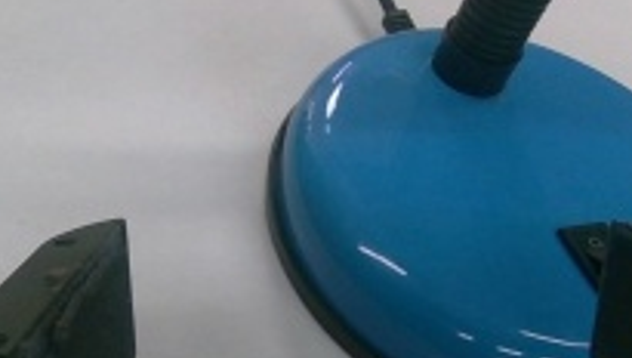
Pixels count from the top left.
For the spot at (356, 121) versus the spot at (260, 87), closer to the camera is the spot at (356, 121).
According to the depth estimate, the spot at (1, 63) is 8.4 in from the camera.
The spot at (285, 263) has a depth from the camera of 7.0 in.
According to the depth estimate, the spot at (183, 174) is 7.7 in from the camera.
